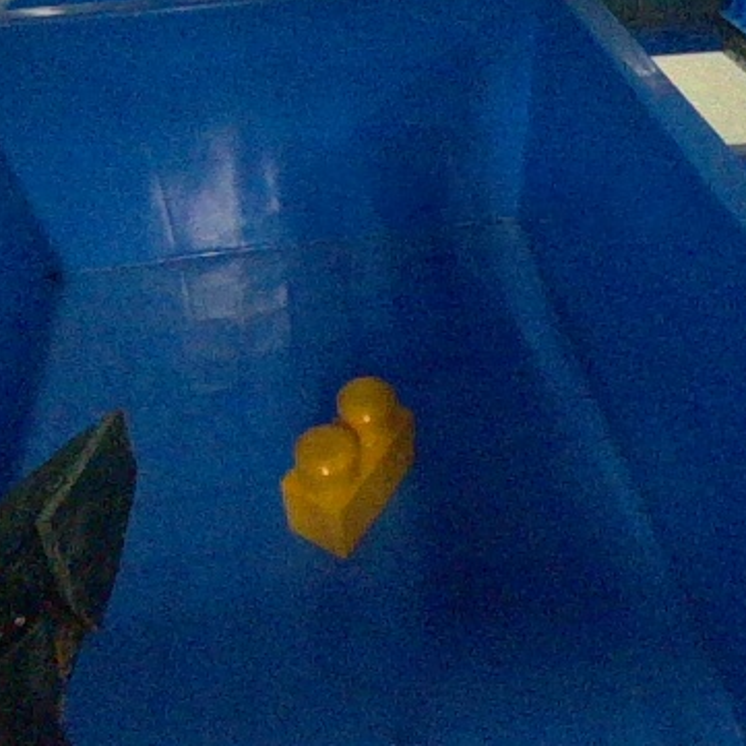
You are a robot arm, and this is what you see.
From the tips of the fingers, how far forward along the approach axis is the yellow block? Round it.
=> Ignoring sideways offset, the yellow block is ahead of the fingertips along the tool axis by 0.18 m.
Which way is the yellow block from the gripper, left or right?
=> The yellow block lies to the gripper's left.
